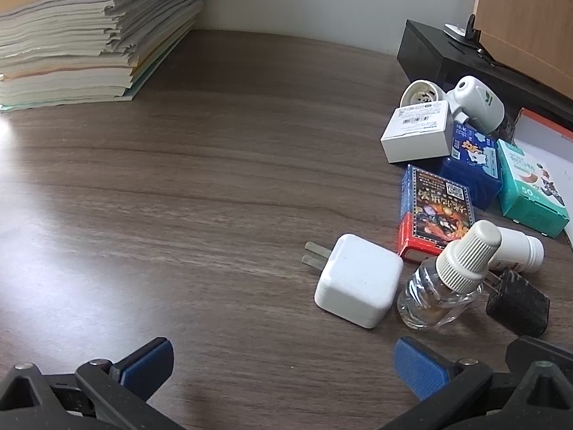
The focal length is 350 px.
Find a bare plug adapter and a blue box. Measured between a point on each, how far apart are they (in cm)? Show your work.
Bare plug adapter: at (359, 278), depth ~ 18.1 cm
Blue box: at (472, 163), depth ~ 26.2 cm
Difference across the image ~ 15.7 cm
Depth difference = 26.2 - 18.1 = 8.1 cm
Distance = sqrt(difference across the image**2 + depth difference**2) = sqrt(15.7**2 + 8.1**2) = 17.7 cm
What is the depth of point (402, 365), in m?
0.137
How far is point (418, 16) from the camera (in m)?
0.446
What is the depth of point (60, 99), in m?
0.308
